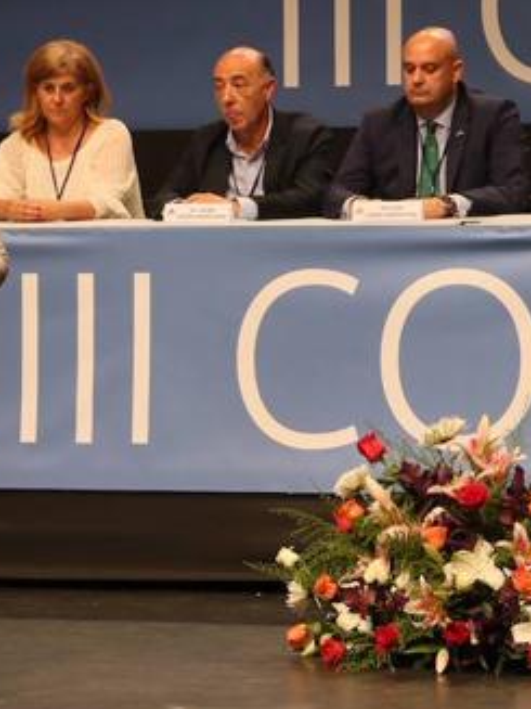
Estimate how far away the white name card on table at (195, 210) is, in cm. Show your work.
Edge pixels: (162, 211), (235, 213)
True span ≈ 20.3 cm
Span in pixels = √((235 - 162)² + (213 - 211)²) = 73 px
Focal length ≈ 4200 px
Distance = focal length · true span / span in pixels = 4200 · 20.3 / 73 = 1167.9 cm
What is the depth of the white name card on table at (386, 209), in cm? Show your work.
Edge pixels: (348, 211), (423, 211)
True span ≈ 20.4 cm
Span in pixels = 423 - 348 = 75 px
Distance = focal length · true span / span in pixels = 4200 · 20.4 / 75 = 1142.4 cm
